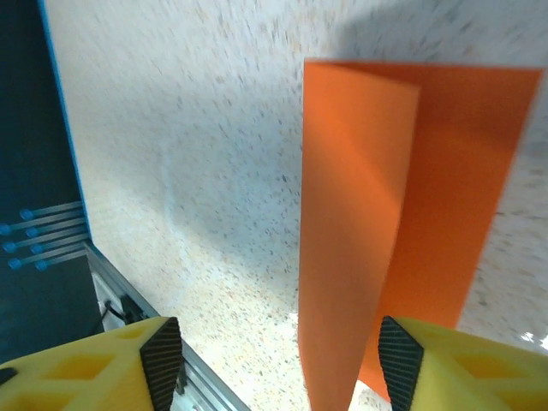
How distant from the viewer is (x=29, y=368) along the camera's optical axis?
0.206 ft

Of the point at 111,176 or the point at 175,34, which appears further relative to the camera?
the point at 111,176

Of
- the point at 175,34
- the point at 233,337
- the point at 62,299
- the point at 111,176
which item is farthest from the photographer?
the point at 62,299

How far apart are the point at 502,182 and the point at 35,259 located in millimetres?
786

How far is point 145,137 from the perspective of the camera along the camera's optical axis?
0.361 meters

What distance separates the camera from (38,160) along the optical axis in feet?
2.045

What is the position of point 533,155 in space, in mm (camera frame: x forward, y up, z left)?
(122, 20, -95)

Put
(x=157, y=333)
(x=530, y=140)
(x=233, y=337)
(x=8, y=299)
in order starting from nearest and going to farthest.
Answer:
(x=157, y=333) < (x=530, y=140) < (x=233, y=337) < (x=8, y=299)

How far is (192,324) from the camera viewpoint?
39.6 cm

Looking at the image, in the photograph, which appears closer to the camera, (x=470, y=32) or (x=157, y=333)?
(x=157, y=333)

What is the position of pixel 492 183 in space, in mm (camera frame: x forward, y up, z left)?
(134, 10, -87)

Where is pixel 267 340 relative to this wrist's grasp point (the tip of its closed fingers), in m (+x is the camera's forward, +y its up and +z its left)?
(0.192, -0.077, 0.008)

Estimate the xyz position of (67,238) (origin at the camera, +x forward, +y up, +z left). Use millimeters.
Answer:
(692, -61, 433)

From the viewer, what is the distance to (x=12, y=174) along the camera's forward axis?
603 millimetres

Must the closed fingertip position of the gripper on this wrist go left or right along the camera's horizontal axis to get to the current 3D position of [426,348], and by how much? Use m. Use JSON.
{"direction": "right", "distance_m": 0.030}

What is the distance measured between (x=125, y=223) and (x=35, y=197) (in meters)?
0.286

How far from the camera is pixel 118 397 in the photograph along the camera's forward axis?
0.060 meters

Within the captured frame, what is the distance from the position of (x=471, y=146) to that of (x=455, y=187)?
1.8 centimetres

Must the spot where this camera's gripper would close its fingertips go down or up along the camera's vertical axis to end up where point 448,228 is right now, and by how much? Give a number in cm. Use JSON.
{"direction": "up", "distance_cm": 2.6}

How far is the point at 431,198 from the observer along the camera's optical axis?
15.1cm

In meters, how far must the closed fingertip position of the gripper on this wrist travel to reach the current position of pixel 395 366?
0.031

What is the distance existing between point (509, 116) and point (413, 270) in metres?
0.080

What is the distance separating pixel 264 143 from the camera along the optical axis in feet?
0.746

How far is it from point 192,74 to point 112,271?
475 millimetres

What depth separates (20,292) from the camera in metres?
0.661

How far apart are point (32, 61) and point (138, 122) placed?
38.1 cm
